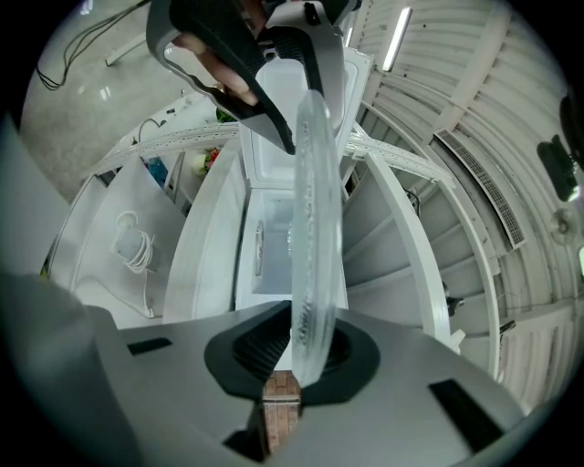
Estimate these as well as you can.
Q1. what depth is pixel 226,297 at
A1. about 0.263 metres

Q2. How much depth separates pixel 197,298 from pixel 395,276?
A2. about 0.142 metres

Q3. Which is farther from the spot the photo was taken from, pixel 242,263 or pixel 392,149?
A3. pixel 392,149

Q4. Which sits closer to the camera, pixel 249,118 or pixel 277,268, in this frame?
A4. pixel 249,118

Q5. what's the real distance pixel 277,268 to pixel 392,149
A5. about 0.666 metres

